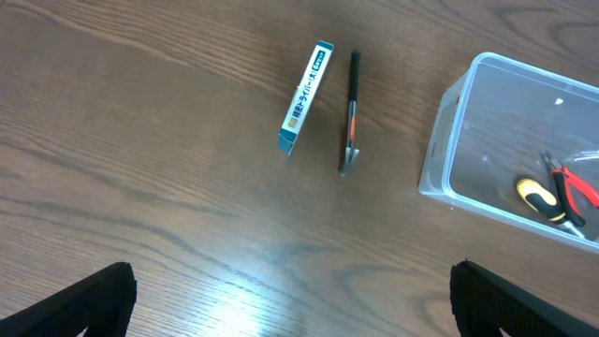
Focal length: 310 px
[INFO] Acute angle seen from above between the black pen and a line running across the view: 82 deg
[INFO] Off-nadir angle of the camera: 9 deg
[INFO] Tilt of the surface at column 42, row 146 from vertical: 90 deg
